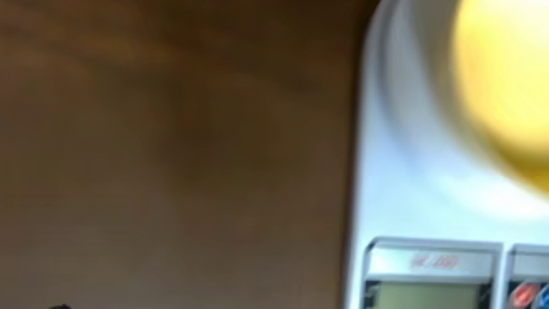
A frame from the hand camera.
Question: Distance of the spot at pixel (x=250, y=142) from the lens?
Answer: 265 mm.

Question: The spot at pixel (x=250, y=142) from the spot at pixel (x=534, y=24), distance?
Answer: 147 mm.

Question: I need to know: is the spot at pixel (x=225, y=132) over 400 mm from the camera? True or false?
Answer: False.

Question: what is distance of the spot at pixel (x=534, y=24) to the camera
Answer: 241 mm.

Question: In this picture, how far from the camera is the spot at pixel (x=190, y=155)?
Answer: 261 mm.

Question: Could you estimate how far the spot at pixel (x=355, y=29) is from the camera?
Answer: 276 mm.

